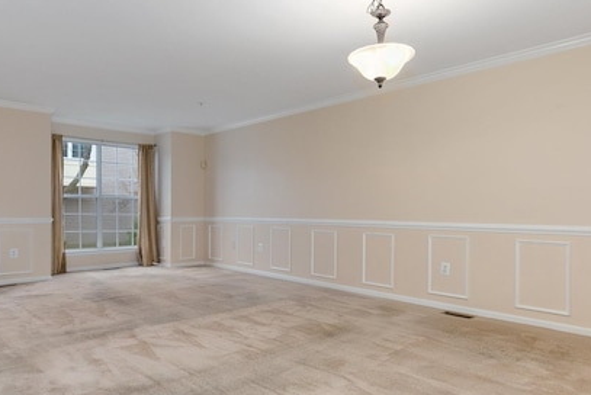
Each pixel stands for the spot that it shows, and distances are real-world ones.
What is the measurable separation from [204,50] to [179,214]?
4.18 meters

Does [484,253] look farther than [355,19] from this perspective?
Yes

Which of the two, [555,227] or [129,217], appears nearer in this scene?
[555,227]

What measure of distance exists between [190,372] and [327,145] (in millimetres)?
3793

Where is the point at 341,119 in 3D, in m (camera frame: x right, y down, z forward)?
(0.58, -1.00, 5.68)

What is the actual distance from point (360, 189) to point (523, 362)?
2.79m

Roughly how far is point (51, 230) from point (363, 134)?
15.5 feet

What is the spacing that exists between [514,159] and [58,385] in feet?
13.7

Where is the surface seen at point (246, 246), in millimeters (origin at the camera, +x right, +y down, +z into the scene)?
(-836, 808, 7025)

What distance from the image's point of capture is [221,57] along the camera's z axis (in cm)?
410

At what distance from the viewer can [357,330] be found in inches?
147

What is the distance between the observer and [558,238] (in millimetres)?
3992

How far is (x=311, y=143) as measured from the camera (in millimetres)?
6044

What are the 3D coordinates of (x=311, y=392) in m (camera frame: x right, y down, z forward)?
(0.08, 1.12, 2.46)

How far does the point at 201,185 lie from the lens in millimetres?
7858

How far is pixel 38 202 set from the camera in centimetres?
583

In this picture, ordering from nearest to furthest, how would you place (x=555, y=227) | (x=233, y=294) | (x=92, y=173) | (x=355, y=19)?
1. (x=355, y=19)
2. (x=555, y=227)
3. (x=233, y=294)
4. (x=92, y=173)

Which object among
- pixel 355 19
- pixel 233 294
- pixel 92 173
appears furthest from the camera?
pixel 92 173

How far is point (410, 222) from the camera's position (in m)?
4.96

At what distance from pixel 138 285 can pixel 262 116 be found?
3.11m

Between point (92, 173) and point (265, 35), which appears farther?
point (92, 173)

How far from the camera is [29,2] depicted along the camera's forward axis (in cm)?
287

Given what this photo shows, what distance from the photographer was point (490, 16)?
339 cm
